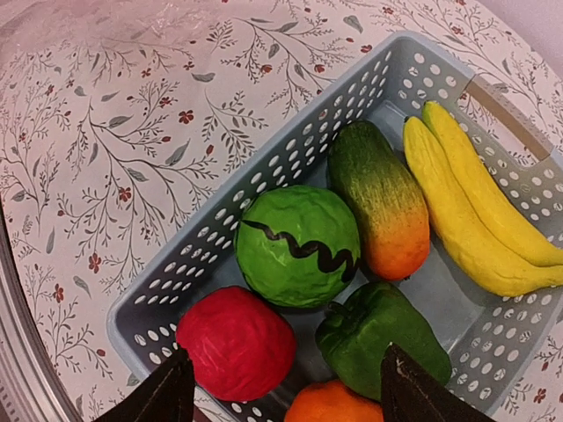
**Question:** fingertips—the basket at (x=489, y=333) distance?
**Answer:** about 17.2 centimetres

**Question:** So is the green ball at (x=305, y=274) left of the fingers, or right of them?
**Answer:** right

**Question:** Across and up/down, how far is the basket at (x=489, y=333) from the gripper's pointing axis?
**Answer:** right by 15.0 centimetres, down by 6.8 centimetres

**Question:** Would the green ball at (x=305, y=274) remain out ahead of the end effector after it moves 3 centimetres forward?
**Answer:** yep

